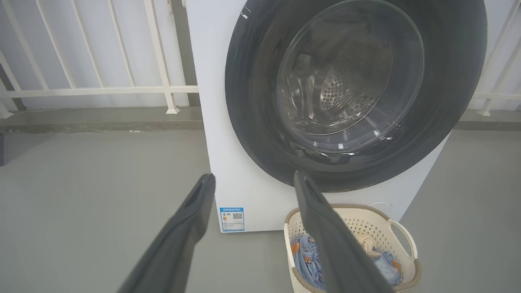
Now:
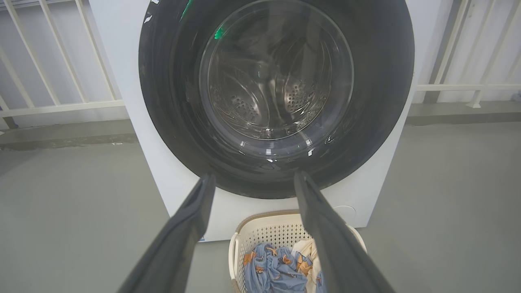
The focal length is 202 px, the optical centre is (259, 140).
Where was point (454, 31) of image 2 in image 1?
hidden
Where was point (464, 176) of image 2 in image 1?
[477, 179]
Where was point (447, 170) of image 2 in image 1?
[461, 173]
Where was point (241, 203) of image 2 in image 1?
[288, 196]
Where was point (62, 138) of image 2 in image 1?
[76, 123]
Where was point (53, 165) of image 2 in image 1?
[69, 150]
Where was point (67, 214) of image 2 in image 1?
[93, 201]
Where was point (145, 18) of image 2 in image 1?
[244, 5]
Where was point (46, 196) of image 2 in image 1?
[67, 182]
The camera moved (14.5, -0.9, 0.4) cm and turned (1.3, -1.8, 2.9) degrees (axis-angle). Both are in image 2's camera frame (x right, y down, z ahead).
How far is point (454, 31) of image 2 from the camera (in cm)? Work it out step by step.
Same point in image 1: hidden, so can't triangulate
Estimated depth ≈ 106.7 cm
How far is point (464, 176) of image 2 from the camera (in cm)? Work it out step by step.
Same point in image 1: (477, 179)
Lens distortion: too large to triangulate
Estimated depth ≈ 81.0 cm
